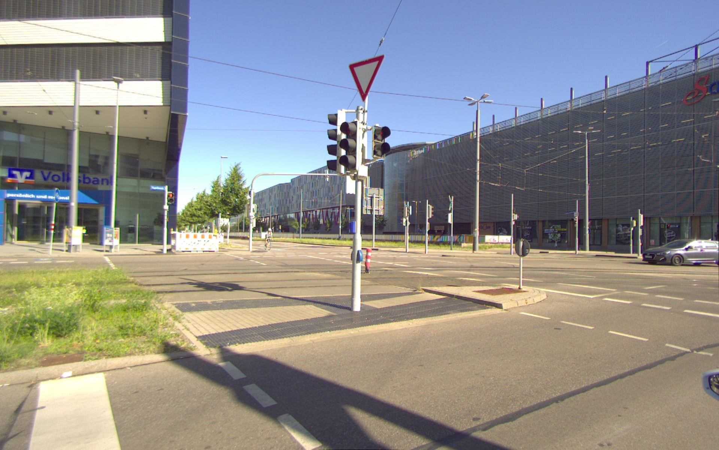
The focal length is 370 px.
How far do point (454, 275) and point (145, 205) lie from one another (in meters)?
32.7

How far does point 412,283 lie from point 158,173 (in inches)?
1117

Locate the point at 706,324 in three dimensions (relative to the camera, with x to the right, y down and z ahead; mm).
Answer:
(5615, 1515, 6018)

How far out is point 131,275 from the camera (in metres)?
10.0

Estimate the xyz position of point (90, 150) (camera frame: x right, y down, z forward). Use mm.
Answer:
(-21130, -5737, 28605)

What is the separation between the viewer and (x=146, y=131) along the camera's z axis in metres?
28.3

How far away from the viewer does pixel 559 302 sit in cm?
741

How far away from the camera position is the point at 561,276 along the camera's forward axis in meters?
11.9

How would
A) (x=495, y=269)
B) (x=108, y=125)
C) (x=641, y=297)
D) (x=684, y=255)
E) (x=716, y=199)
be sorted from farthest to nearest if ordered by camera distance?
1. (x=716, y=199)
2. (x=108, y=125)
3. (x=684, y=255)
4. (x=495, y=269)
5. (x=641, y=297)

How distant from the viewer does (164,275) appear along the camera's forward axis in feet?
33.0

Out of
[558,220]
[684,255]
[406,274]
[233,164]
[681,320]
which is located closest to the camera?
[681,320]

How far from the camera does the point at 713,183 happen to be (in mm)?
44802

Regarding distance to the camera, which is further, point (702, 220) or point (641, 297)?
point (702, 220)

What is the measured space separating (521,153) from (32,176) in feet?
224

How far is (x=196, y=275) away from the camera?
1033cm

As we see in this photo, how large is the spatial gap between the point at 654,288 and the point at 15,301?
1366 cm

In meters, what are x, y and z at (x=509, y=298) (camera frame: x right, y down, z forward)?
(2.93, 1.34, 7.32)

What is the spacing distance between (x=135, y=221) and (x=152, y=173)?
6572 mm

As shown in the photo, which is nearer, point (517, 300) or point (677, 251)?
point (517, 300)

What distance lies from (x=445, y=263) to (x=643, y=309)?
9532 mm

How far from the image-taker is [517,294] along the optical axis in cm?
763

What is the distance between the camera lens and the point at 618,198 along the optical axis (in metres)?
53.7

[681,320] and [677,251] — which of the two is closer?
[681,320]
